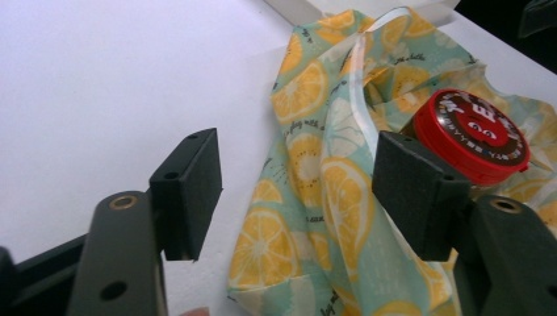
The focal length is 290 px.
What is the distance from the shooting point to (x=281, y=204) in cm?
17.2

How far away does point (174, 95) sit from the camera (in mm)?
227

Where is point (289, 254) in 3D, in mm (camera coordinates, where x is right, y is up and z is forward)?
(6, -52, 154)

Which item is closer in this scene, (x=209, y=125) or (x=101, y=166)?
(x=101, y=166)

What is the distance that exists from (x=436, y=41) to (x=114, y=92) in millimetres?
253

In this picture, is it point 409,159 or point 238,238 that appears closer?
point 409,159

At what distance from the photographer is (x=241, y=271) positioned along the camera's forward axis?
0.141 m

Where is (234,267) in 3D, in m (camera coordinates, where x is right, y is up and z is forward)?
(-0.023, -0.056, 0.145)

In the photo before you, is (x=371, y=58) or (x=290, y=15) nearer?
(x=371, y=58)

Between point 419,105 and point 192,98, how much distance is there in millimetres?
202

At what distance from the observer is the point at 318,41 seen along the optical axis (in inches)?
9.40

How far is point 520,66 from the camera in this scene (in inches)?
16.65

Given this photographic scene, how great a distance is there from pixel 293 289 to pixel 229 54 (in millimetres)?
219

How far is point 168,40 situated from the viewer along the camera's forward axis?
26.5cm

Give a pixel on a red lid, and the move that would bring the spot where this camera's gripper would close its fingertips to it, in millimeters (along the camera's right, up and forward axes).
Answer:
[472, 134], offset (104, 8, 51)

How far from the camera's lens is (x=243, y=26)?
0.307 metres

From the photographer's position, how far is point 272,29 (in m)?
0.317

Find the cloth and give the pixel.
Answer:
(329, 198)

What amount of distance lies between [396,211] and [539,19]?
0.766 feet
